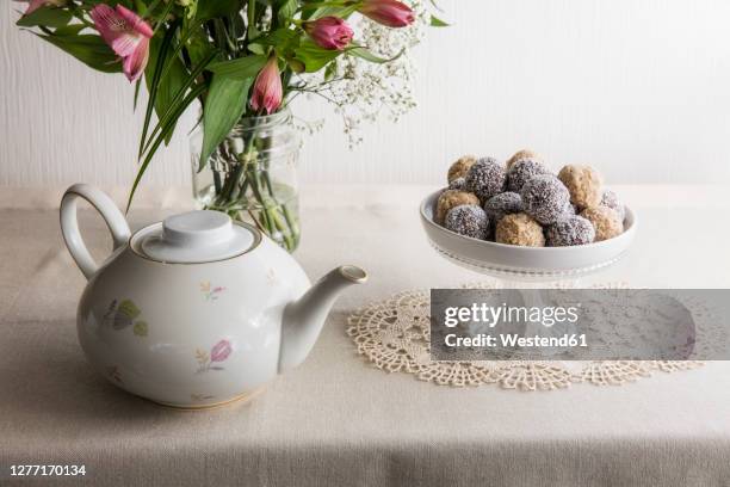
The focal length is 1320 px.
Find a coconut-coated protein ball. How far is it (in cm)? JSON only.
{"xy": [569, 232], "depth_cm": 106.5}
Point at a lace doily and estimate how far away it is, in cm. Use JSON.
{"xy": [412, 355], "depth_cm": 109.3}
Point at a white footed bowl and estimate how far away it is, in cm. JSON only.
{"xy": [525, 254], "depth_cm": 105.5}
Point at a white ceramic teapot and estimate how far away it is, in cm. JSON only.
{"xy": [195, 306], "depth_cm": 95.3}
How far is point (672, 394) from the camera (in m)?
1.034
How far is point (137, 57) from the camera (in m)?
0.985
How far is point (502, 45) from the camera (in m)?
1.501
